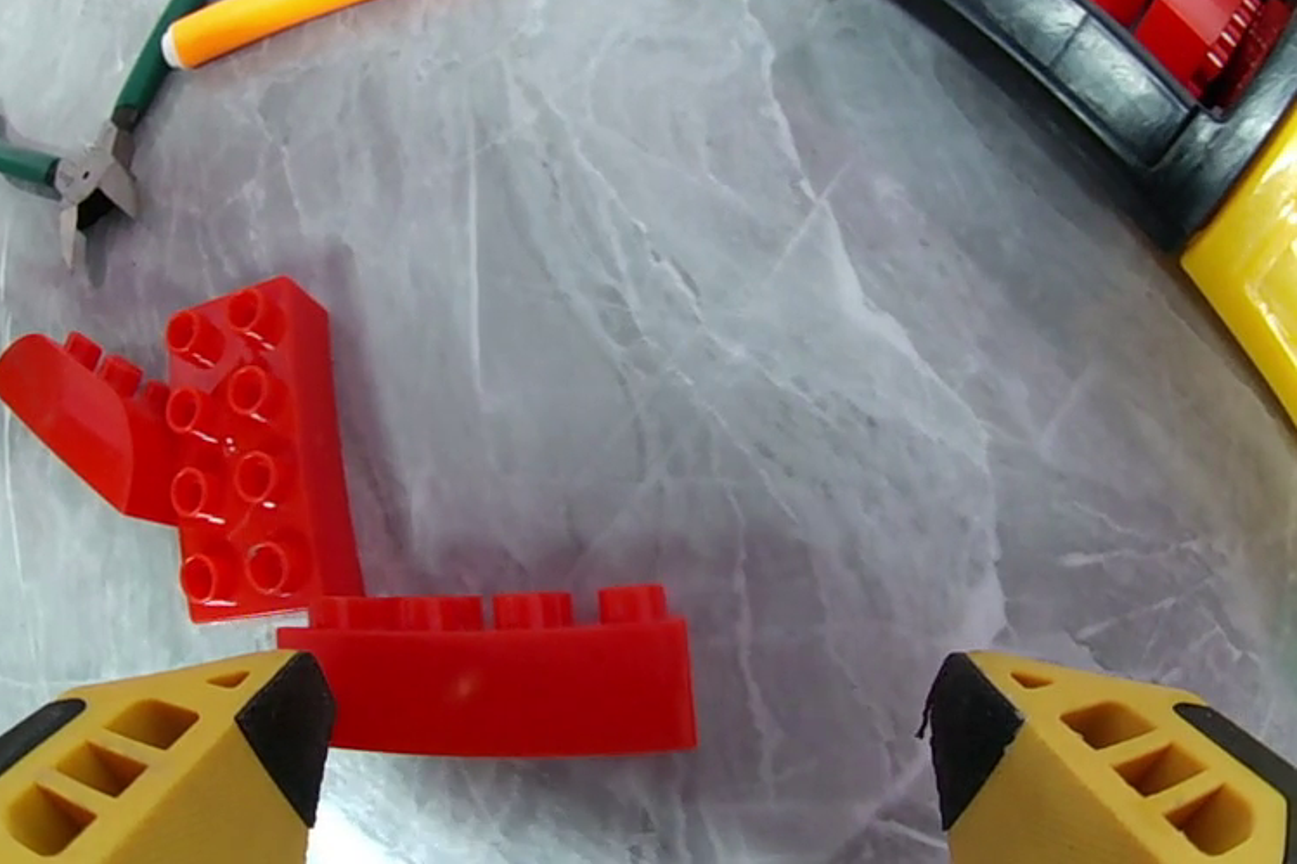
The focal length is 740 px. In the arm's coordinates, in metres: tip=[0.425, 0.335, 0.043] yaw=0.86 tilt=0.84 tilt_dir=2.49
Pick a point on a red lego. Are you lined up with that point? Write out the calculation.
Red lego: at (423, 679)
Spot straight below the gripper: (642, 703)
Gap right in the picture ≈ -0.031 m
Gap up in the picture ≈ 0.002 m
Picture right, in the arm's axes = (cos(yaw), sin(yaw)) = (cos(0.86), sin(0.86)) = (0.652, 0.758)
Picture up, in the arm's axes = (-sin(yaw), cos(yaw)) = (-0.758, 0.652)
Move = gap right × picture right + gap up × picture up = -0.031 × (0.652, 0.758) + 0.002 × (-0.758, 0.652) = (-0.022, -0.022) m
Target = tip + move = (0.425, 0.335) + (-0.022, -0.022) = (0.403, 0.313) m
Distance to move = √((-0.022)² + (-0.022)²) = 0.031 m
Lined up (within 0.02 m)? 0.031 ≥ 0.02, so no
